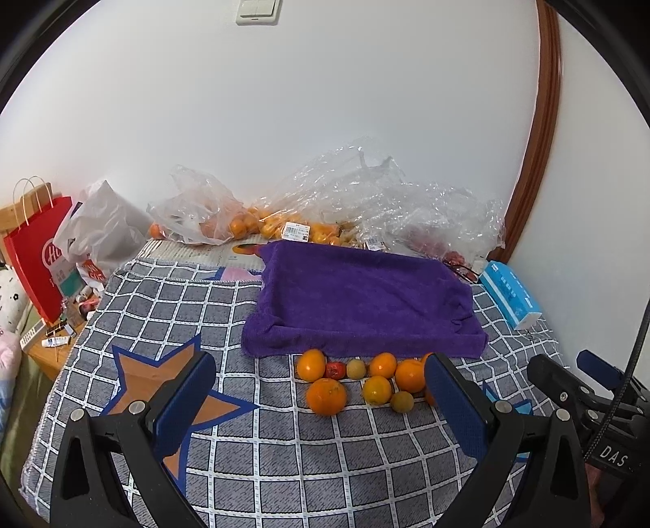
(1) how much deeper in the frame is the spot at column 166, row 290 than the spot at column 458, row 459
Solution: The additional distance from the camera to the spot at column 166, row 290, beyond the spot at column 458, row 459, is 5.6 inches.
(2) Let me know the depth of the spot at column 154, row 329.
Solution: The spot at column 154, row 329 lies at roughly 11.1 inches from the camera.
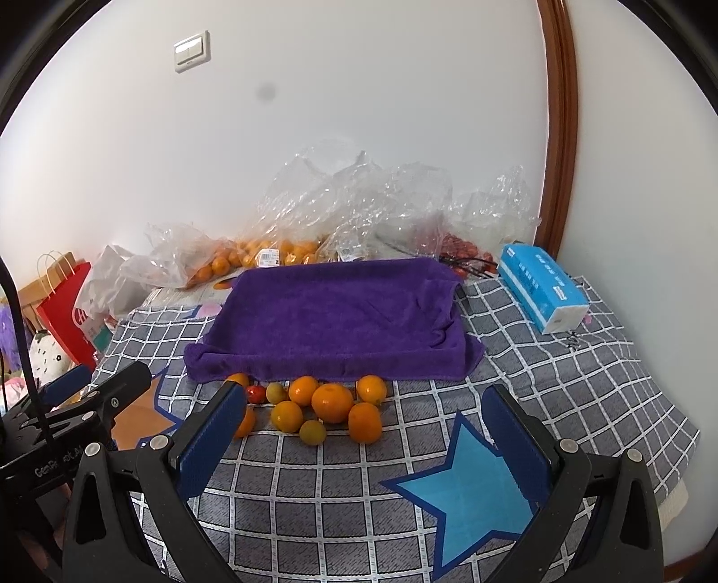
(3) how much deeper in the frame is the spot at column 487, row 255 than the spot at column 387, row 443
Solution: The additional distance from the camera to the spot at column 487, row 255, beyond the spot at column 387, row 443, is 9.0 inches.
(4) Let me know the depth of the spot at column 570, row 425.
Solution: The spot at column 570, row 425 lies at roughly 8.8 inches from the camera.
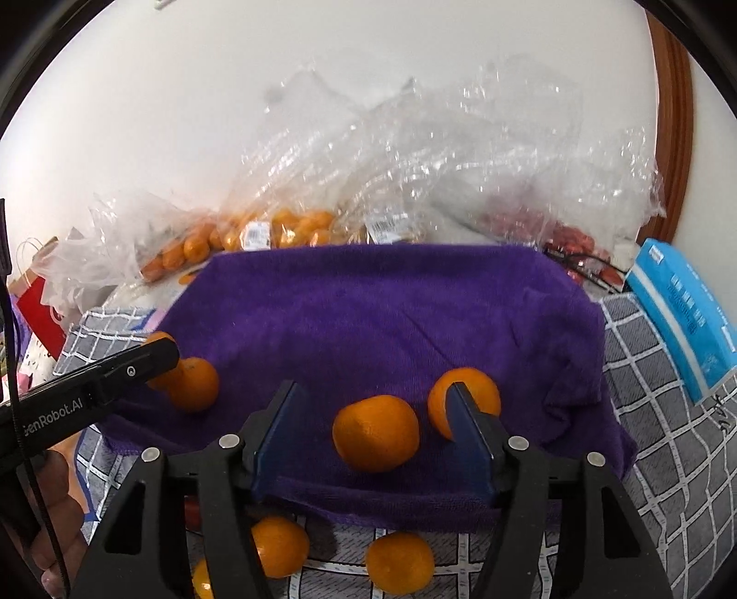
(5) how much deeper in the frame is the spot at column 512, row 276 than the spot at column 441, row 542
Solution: The additional distance from the camera to the spot at column 512, row 276, beyond the spot at column 441, row 542, is 4.6 inches.
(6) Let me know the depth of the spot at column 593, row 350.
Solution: The spot at column 593, row 350 lies at roughly 4.9 inches from the camera.
